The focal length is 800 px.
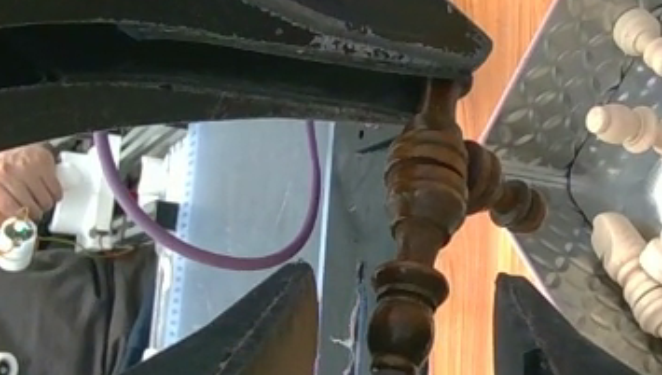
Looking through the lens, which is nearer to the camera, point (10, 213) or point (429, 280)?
point (429, 280)

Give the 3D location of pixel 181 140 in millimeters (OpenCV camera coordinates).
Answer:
(-158, -51, 900)

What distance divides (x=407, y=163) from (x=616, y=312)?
4.97 inches

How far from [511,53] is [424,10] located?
0.205 meters

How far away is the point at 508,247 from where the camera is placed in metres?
0.344

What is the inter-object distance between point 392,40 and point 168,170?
799 mm

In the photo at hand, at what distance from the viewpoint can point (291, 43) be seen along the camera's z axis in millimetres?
154

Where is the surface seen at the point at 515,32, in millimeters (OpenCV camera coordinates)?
(85, -71, 361)

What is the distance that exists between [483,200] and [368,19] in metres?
0.044

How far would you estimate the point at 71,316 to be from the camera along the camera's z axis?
41.79 inches

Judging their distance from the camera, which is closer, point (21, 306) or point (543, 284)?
point (543, 284)

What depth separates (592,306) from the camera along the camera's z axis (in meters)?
0.245

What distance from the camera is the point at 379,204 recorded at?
1.479 ft

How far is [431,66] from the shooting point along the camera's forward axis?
166mm

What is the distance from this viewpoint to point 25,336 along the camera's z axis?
1.029 m

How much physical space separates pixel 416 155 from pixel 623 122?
0.107 meters

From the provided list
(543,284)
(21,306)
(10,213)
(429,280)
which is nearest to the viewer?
(429,280)

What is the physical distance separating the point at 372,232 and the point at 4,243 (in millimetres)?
648

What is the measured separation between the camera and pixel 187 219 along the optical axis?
0.831 meters

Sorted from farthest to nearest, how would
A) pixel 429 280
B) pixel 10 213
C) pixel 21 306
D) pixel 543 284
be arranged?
1. pixel 21 306
2. pixel 10 213
3. pixel 543 284
4. pixel 429 280

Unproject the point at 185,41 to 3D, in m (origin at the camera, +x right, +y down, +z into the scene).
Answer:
(-0.028, -0.028, 0.161)

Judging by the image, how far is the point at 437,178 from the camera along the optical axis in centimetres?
15.6
